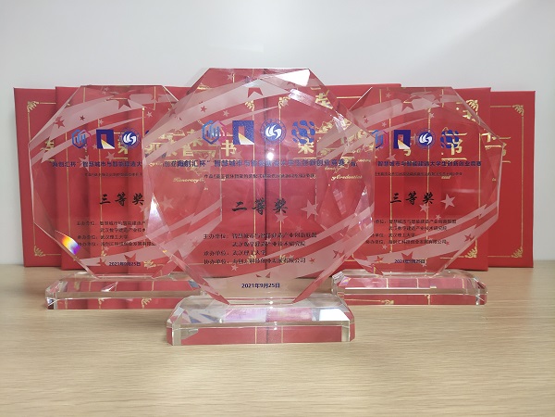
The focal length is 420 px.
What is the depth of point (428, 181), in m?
0.411
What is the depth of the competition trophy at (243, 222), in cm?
35.0
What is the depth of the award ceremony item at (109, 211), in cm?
42.8
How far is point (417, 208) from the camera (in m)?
0.411
